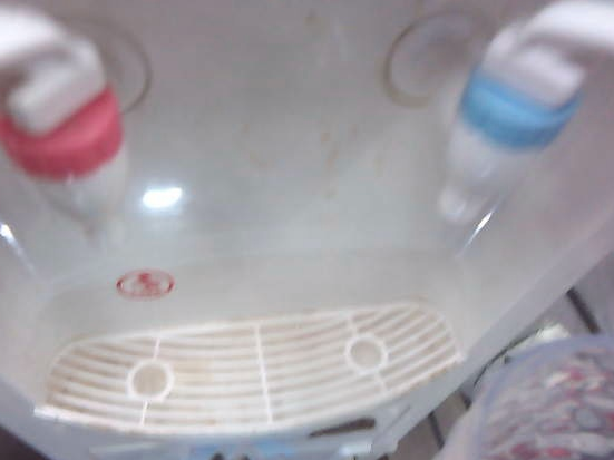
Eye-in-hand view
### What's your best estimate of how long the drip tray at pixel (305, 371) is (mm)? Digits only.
227

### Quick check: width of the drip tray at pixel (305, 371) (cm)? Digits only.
6.3

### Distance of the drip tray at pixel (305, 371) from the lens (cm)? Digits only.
28.3

